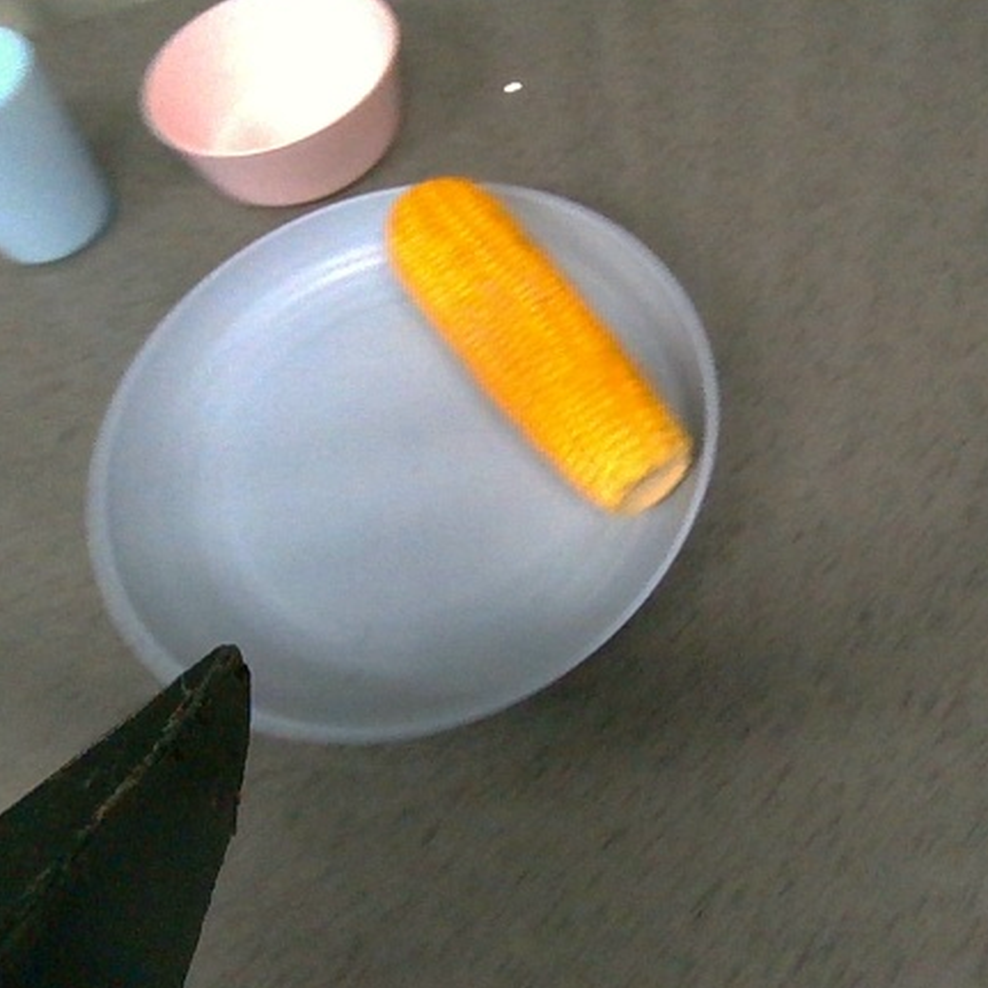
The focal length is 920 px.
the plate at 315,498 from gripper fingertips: 26 centimetres
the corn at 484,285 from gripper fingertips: 24 centimetres
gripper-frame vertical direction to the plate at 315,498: down
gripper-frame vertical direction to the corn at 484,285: down
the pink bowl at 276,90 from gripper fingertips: 44 centimetres
